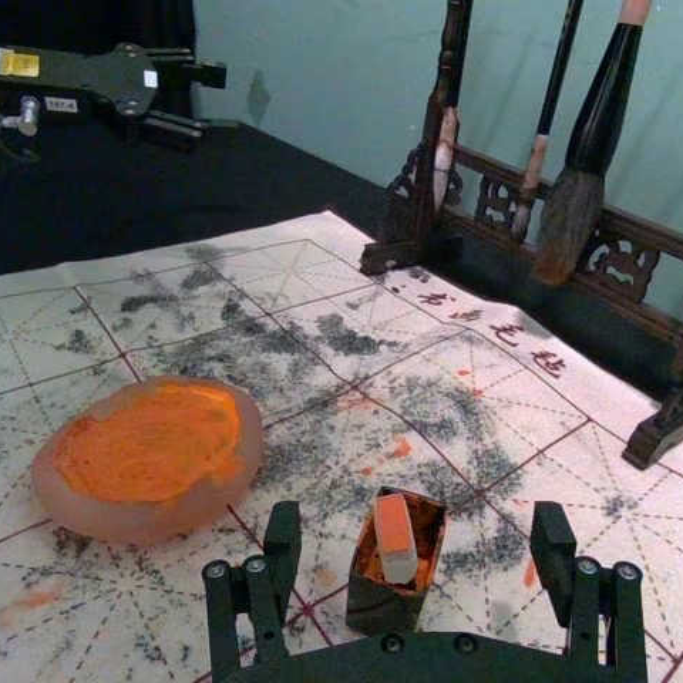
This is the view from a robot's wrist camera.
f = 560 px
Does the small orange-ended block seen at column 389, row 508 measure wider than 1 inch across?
no
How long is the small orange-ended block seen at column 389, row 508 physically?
~1.0 inches
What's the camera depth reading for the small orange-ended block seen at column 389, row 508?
~6.6 inches
